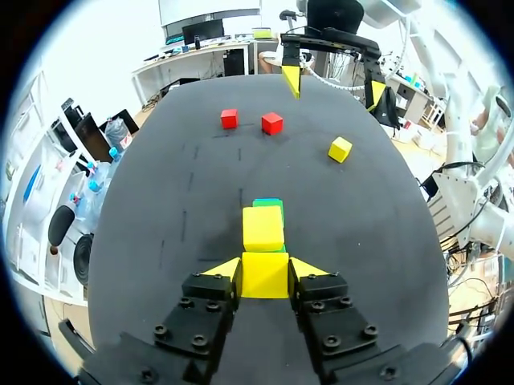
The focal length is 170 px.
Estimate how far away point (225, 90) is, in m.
0.449
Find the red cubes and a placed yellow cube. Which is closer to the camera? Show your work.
Red cubes: pixel (272, 122), depth ~ 29.4 cm
Placed yellow cube: pixel (264, 227), depth ~ 12.6 cm
Depths: 12.6 < 29.4
Closer to the camera: placed yellow cube
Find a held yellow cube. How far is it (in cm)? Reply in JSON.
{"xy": [265, 279], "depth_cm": 10.7}
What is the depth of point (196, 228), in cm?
21.8
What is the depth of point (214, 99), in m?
0.414
